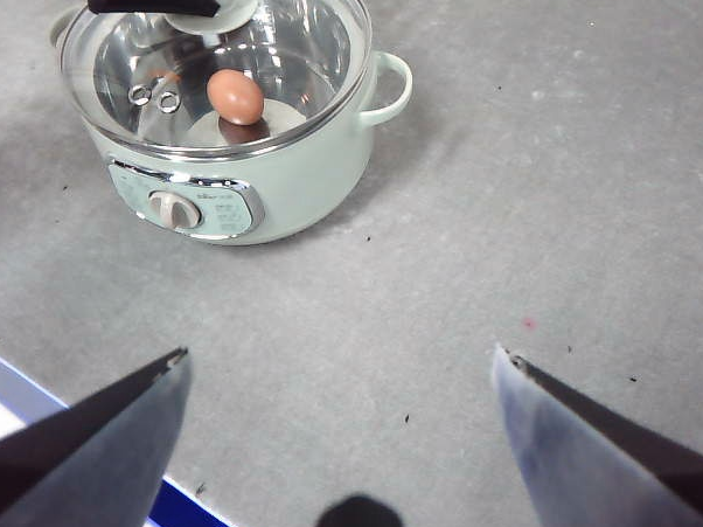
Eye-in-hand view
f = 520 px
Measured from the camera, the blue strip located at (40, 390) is 421 mm away.
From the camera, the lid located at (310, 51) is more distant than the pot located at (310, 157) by 87 mm.
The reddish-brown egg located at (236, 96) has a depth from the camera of 446 mm.
